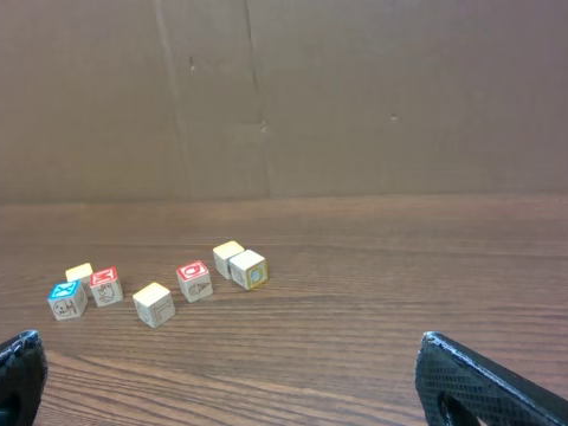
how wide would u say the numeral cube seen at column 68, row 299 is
4.0 cm
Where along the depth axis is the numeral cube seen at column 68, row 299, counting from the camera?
42.4 cm
